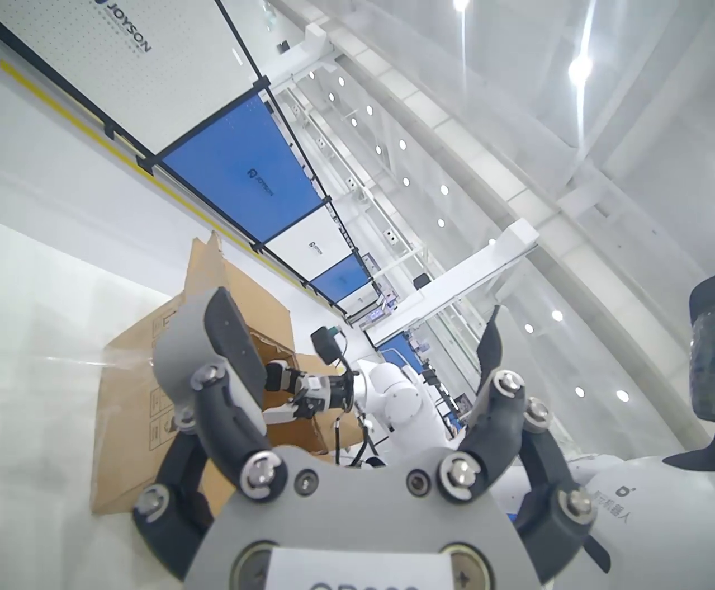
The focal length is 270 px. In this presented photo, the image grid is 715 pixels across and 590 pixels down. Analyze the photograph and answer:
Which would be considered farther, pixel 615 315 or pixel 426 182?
pixel 426 182

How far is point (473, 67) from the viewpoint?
5679 mm

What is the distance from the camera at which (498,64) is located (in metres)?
5.177

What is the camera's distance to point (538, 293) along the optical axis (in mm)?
6850

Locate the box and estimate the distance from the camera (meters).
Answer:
(127, 402), 0.360 meters

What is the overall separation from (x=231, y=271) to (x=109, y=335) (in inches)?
8.68

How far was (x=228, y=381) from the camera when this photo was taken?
0.265 feet

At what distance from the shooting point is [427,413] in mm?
494

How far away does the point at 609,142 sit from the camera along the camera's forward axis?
4510 mm

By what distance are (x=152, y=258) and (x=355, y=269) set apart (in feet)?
12.039

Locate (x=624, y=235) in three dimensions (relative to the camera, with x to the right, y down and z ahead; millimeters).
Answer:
(5831, -1311, 5363)

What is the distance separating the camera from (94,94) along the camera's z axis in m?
1.563

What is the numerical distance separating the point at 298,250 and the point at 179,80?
2.301m

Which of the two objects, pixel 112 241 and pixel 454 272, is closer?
pixel 112 241

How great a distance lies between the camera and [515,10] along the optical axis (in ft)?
13.874

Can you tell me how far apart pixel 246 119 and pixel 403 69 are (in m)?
7.160

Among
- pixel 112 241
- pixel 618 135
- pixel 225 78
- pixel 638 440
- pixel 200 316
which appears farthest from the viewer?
pixel 638 440

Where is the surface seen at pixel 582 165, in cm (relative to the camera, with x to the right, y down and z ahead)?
(475.9, -275.2, 525.7)
